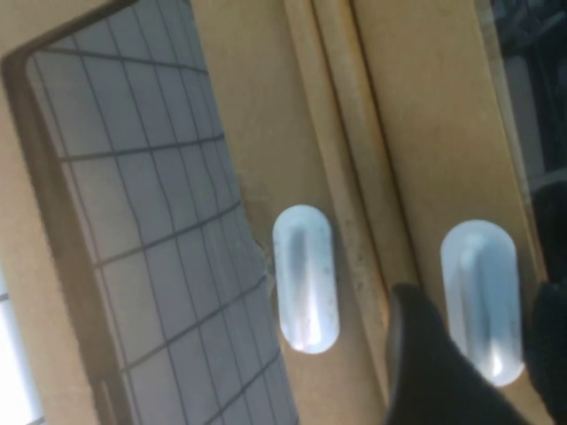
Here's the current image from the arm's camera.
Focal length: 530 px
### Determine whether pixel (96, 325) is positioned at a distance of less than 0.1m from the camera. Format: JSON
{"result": false}

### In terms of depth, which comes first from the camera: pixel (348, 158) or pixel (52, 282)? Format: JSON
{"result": "pixel (348, 158)"}

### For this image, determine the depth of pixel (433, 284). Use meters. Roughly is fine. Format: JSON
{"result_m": 0.13}

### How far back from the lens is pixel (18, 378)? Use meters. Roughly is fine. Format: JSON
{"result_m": 0.20}

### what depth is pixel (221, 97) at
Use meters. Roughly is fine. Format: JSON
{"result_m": 0.14}

